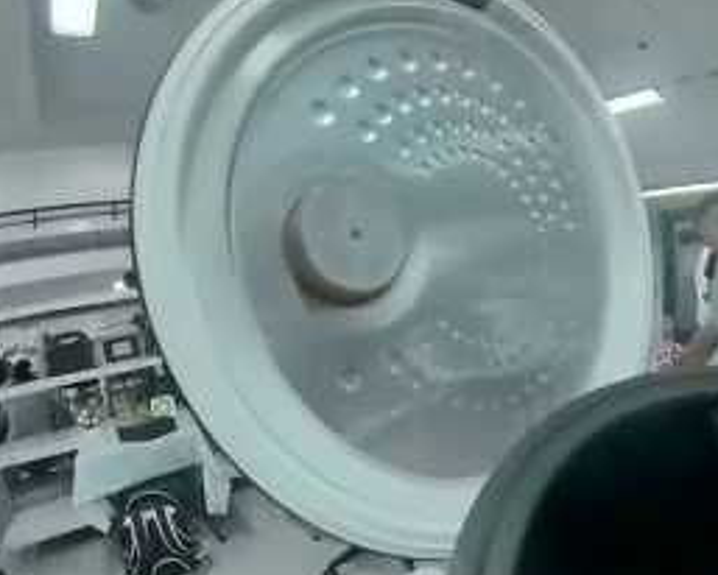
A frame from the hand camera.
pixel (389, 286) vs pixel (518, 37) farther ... Pixel (518, 37)
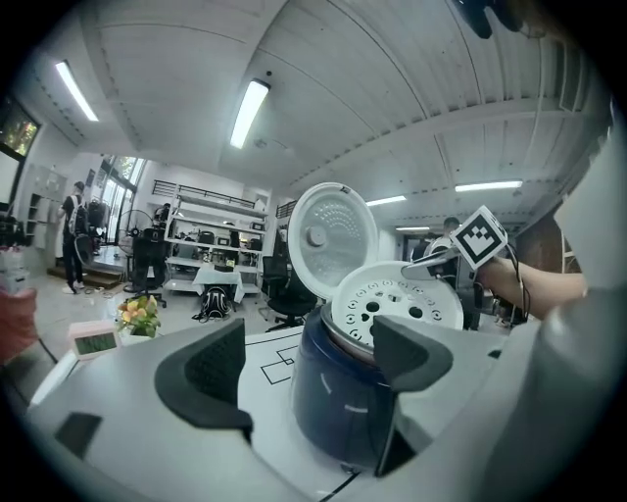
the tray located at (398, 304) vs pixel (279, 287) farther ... Pixel (279, 287)
